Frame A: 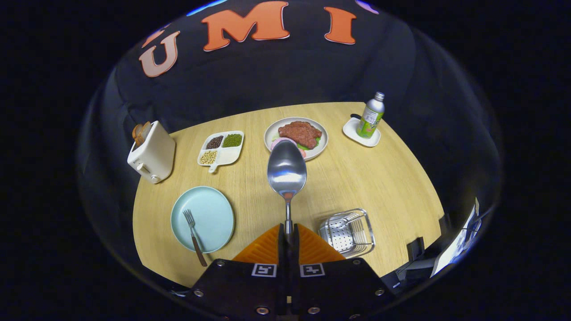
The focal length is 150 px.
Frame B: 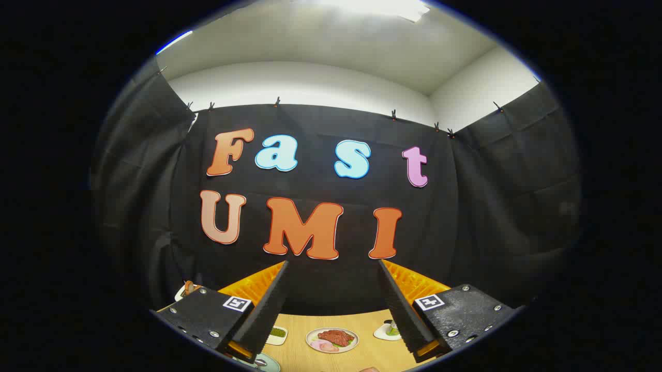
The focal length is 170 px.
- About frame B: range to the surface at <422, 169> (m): 0.922
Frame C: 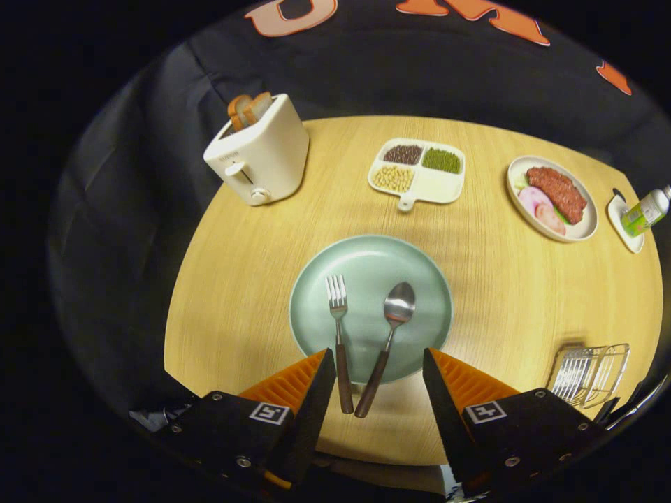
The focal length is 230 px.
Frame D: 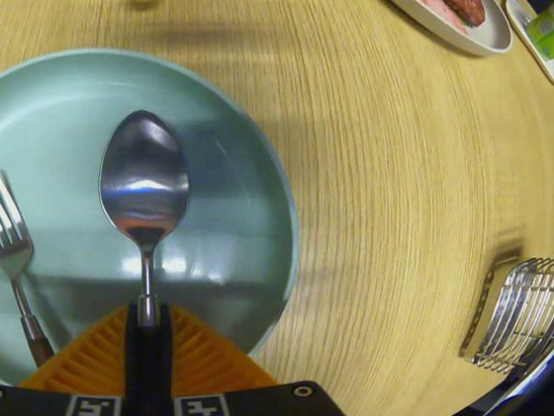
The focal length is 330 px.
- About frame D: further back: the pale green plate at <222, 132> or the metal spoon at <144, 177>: pale green plate
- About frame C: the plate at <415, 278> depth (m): 0.294
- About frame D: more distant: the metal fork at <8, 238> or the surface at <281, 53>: surface at <281, 53>
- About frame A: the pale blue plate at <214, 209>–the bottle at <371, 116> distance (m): 0.561
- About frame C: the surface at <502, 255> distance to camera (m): 0.279
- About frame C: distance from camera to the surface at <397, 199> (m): 0.379
